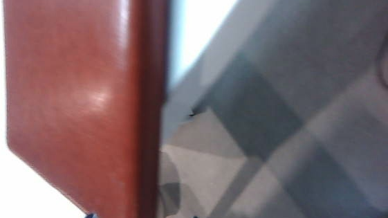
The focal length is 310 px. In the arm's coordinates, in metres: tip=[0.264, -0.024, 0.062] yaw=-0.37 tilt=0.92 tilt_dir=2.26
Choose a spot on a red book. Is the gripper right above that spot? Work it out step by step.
Red book: pixel (84, 66)
Where the gripper would land: (178, 200)
Error right in the picture ≈ -0.060 m
Error up in the picture ≈ 0.041 m
Picture right, in the arm's axes = (cos(yaw), sin(yaw)) = (cos(-0.37), sin(-0.37)) = (0.932, -0.362)
Picture up, in the arm's axes = (-sin(yaw), cos(yaw)) = (0.362, 0.932)
Move = error right · picture right + error up · picture up = -0.060 · (0.932, -0.362) + 0.041 · (0.362, 0.932) = (-0.041, 0.060) m
New position = tip + move = (0.264, -0.024) + (-0.041, 0.060) = (0.223, 0.036) m
Length of the move = √((-0.041)² + 0.060²) = 0.073 m
Lined up (within 0.02 m)? 0.073 ≥ 0.02, so no
